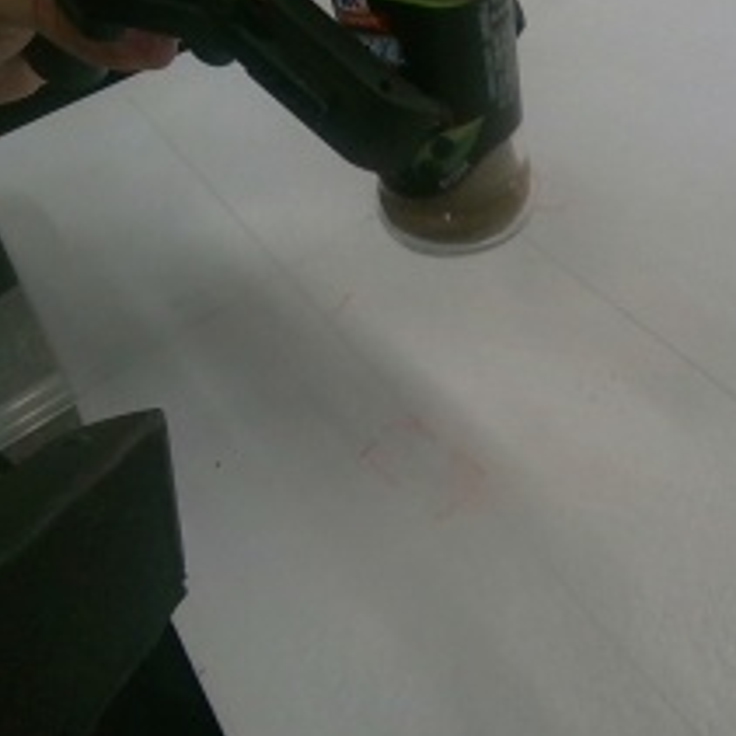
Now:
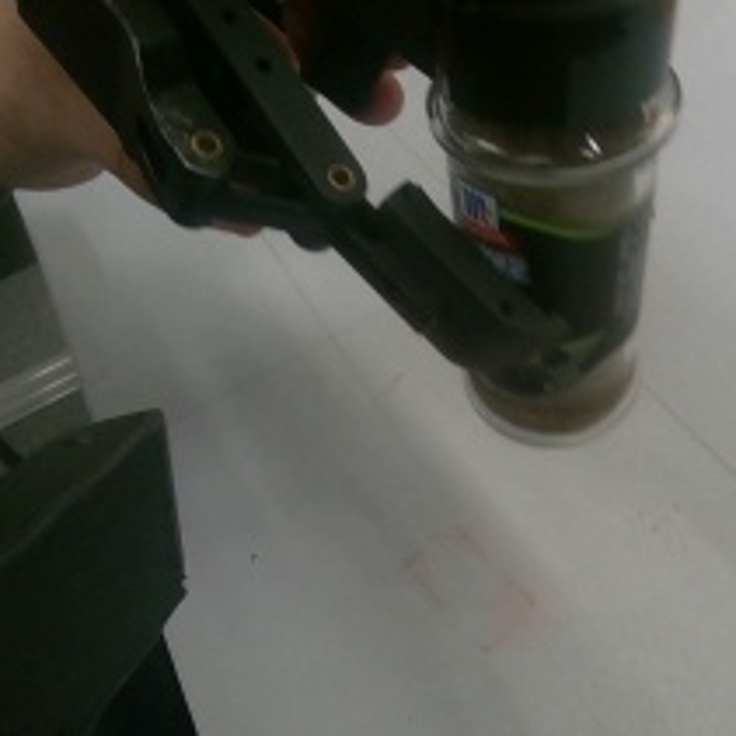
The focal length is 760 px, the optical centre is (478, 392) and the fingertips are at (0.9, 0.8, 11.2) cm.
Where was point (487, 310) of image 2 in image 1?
[367, 87]
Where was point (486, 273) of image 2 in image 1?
[365, 58]
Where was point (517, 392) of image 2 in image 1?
[418, 196]
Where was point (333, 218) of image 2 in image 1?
[224, 17]
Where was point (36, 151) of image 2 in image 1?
out of view
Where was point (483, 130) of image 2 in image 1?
out of view
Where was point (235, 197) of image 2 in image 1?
[134, 3]
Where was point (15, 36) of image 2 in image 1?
out of view
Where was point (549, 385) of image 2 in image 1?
[443, 181]
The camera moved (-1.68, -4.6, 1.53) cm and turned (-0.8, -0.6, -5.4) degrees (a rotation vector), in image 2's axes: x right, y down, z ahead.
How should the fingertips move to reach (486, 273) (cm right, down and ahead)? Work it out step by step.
In image 1: (365, 58)
Lens distortion: small
With the camera's turn undone = (365, 58) rotated by (0.8, 0.6, 5.4) degrees = (405, 37)
Disparity in y = 37 - 273 = -236 px
Pixels from centre = 37 - 392 = -355 px
Depth = (focal length * move down - pixels from centre * move ahead) / disparity = (760 * (-4.6) - (-355) * 1.53) / (-236) = (-3496 - (-543.15)) / (-236) = -2952.85 / (-236) = 12.5 cm
Right of the camera = (x - centre x) * depth / focal length = (486 - 478) * 12.5 / 760 = 0.1 cm
Down from the camera = (y - centre y) * depth / focal length = (273 - 392) * 12.5 / 760 = -2.0 cm
From the fingertips = (right, down, depth) - fingertips = (0.1, -2.0, 12.5) - (0.9, 0.8, 11.2) = (-0.8, -2.8, 1.3) cm
Is that point where the fingertips would close? no
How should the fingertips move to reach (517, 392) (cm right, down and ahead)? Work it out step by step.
In image 1: (418, 196)
Lens distortion: small
With the camera's turn undone = (418, 196) rotated by (0.8, 0.6, 5.4) degrees = (445, 180)
Disparity in y = 180 - 392 = -212 px
Pixels from centre = 180 - 392 = -212 px
Depth = (focal length * move down - pixels from centre * move ahead) / disparity = (760 * (-4.6) - (-212) * 1.53) / (-212) = (-3496 - (-324.36)) / (-212) = -3171.64 / (-212) = 15.0 cm
Right of the camera = (x - centre x) * depth / focal length = (517 - 478) * 15.0 / 760 = 0.8 cm
Down from the camera = (y - centre y) * depth / focal length = (392 - 392) * 15.0 / 760 = 0.0 cm
From the fingertips = (right, down, depth) - fingertips = (0.8, 0.0, 15.0) - (0.9, 0.8, 11.2) = (-0.1, -0.8, 3.8) cm
Is that point where the fingertips would close? no
